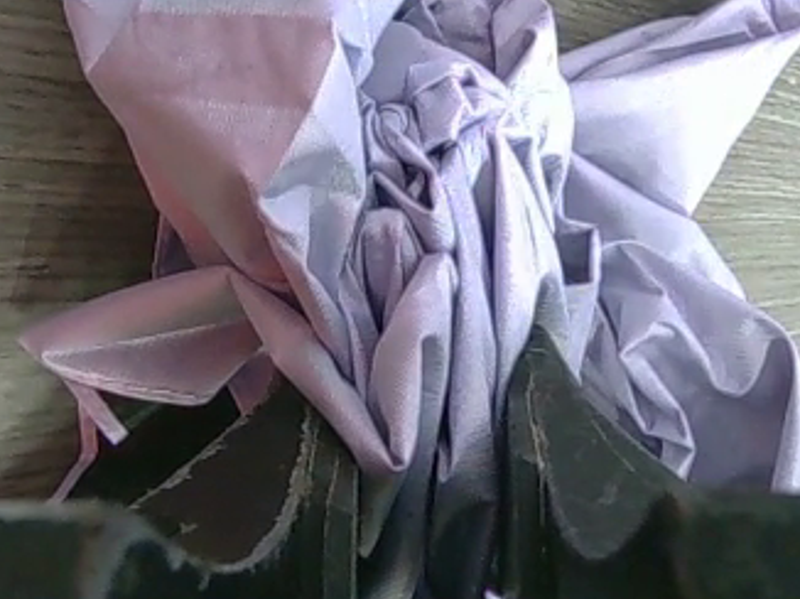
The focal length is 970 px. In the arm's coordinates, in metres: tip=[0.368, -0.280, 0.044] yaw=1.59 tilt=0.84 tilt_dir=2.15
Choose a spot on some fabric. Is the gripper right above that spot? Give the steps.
Fabric: pixel (393, 185)
Spot straight below the gripper: (303, 269)
Gap right in the image ~ -0.017 m, after correcting for the viewing angle (in raw pixels, the point is right of the landing spot)
Gap up in the image ~ 0.037 m
Image right, in the arm's axes = (cos(yaw), sin(yaw)) = (cos(1.59), sin(1.59)) = (-0.019, 1.000)
Image up, in the arm's axes = (-sin(yaw), cos(yaw)) = (-1.000, -0.019)
Move = gap right * image right + gap up * image up = -0.017 * (-0.019, 1.000) + 0.037 * (-1.000, -0.019) = (-0.037, -0.018) m
New position = tip + move = (0.368, -0.280) + (-0.037, -0.018) = (0.331, -0.298) m
Distance to move = sqrt((-0.037)**2 + (-0.018)**2) = 0.041 m
Lined up (within 0.02 m)? 0.041 >= 0.02, so no
